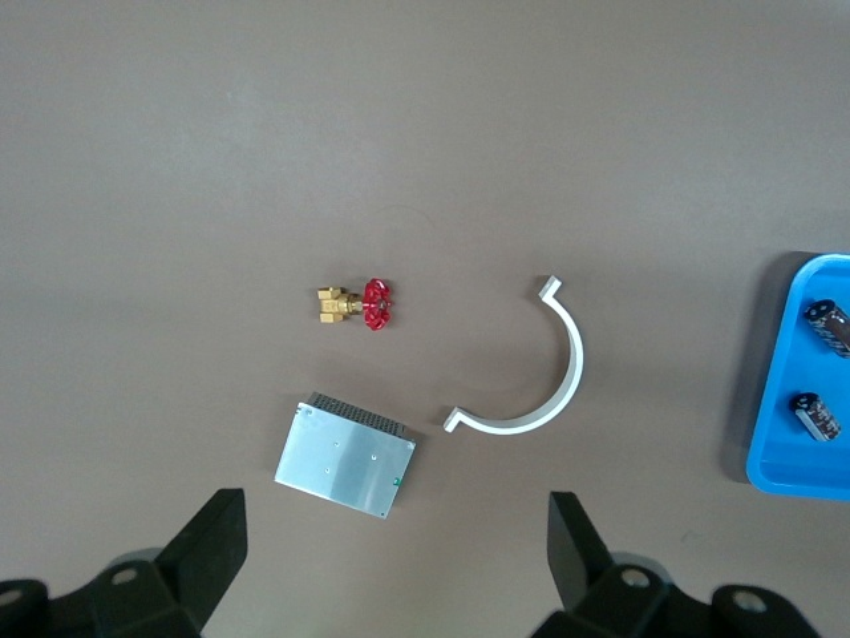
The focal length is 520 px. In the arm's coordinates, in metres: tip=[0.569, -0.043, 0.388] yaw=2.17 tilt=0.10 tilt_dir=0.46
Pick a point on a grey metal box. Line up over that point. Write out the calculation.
Grey metal box: at (343, 459)
Going straight down, the gripper lands at: (424, 314)
Gap right in the picture: about -0.089 m
Gap up in the picture: about -0.148 m
Picture right, in the arm's axes = (cos(yaw), sin(yaw)) = (cos(2.17), sin(2.17)) = (-0.564, 0.826)
Picture up, in the arm's axes = (-sin(yaw), cos(yaw)) = (-0.826, -0.564)
Move = gap right * picture right + gap up * picture up = -0.089 * (-0.564, 0.826) + (-0.148) * (-0.826, -0.564) = (0.172, 0.010) m
Target = tip + move = (0.569, -0.043) + (0.172, 0.010) = (0.741, -0.033) m
Length of the move = sqrt(0.172^2 + 0.010^2) = 0.172 m
Lined up already (within 0.02 m)? 0.172 >= 0.02, so no
